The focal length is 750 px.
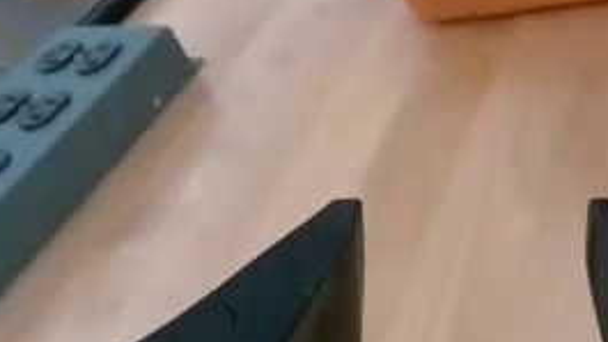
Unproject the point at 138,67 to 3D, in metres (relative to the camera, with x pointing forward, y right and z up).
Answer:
(0.477, -0.101, 0.065)

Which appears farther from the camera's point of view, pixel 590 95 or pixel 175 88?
pixel 175 88

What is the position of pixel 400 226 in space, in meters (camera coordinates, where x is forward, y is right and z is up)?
(0.337, 0.044, -0.025)

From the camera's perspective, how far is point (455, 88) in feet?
1.28

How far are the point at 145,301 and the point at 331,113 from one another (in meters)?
0.14

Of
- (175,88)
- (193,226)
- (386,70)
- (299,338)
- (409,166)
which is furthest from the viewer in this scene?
(175,88)

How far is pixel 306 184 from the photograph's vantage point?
384mm

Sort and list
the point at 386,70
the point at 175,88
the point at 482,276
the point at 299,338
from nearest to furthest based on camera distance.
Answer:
the point at 299,338, the point at 482,276, the point at 386,70, the point at 175,88

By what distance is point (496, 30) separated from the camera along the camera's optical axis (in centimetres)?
41.2

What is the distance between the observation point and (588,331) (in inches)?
10.28

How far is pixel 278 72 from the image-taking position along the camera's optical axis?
47.3 centimetres

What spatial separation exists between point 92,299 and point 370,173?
150 mm

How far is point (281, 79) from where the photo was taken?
0.47m

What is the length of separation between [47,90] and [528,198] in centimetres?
31.5

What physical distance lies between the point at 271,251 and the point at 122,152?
39.7 centimetres

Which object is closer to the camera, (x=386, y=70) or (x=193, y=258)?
(x=193, y=258)

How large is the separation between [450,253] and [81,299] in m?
0.19

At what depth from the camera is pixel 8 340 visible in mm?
393

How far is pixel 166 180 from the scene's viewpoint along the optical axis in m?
0.44

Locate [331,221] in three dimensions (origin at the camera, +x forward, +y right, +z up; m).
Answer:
(0.100, 0.004, -0.007)

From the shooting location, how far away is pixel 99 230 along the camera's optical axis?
1.409 feet

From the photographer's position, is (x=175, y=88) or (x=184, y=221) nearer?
(x=184, y=221)

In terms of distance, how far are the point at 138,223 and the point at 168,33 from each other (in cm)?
13.9
